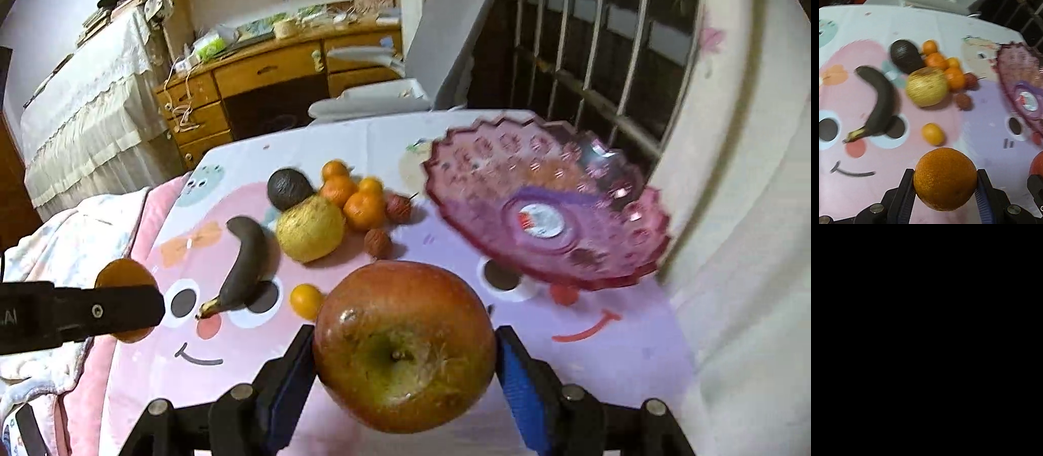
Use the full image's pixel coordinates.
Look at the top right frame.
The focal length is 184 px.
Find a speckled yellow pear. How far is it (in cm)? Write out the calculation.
Pixel: (926, 87)
Opposite edges: (907, 95), (947, 79)
Size in pixels = sqrt((947 - 907)^2 + (95 - 79)^2) = 43 px
Physical size: about 6.9 cm
Depth = focal length * physical size / size in pixels = 184 * 6.9 / 43 = 29.5 cm
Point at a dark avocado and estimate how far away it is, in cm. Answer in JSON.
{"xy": [905, 56], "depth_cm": 29.9}
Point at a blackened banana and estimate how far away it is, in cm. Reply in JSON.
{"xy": [881, 102], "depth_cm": 27.1}
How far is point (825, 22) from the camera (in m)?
0.326
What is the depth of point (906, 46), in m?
0.298
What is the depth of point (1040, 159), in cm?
16.5
